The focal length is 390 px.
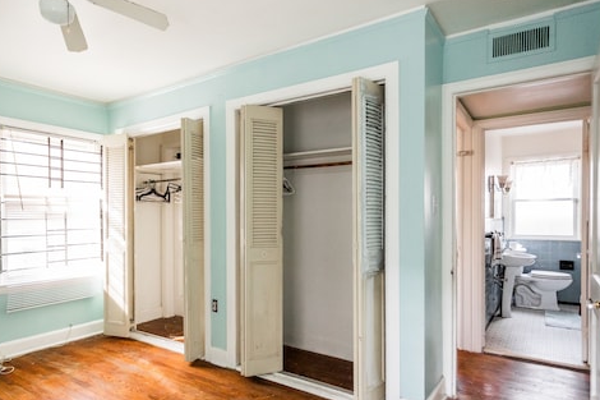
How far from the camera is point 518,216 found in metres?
6.63

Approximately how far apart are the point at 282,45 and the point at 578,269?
5.61m

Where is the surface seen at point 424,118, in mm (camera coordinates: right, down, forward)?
(768, -505, 2583)

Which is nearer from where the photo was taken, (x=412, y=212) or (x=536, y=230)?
(x=412, y=212)

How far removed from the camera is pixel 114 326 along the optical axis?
4.06 metres

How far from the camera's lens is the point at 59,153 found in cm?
399

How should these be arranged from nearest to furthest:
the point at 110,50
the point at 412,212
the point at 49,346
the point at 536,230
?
the point at 412,212, the point at 110,50, the point at 49,346, the point at 536,230

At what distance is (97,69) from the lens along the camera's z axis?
344 cm

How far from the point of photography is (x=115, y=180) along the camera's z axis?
416 centimetres

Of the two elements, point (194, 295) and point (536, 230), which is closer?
point (194, 295)

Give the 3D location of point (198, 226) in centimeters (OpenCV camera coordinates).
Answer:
(-95, 25, 355)

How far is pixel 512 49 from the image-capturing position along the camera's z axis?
2.78 m

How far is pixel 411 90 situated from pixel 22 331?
13.4ft

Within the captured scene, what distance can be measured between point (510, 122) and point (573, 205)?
3.04 m

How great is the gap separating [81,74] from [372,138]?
275 cm

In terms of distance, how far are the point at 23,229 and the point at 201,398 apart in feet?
8.12

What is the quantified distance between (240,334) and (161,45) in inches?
95.9

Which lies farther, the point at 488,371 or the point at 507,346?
the point at 507,346

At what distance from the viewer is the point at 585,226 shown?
375 cm

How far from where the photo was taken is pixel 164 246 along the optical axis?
193 inches

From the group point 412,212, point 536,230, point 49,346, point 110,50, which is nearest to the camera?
point 412,212

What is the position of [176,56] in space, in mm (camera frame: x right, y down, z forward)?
(-1024, -1171, 3242)

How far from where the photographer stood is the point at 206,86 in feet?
12.1
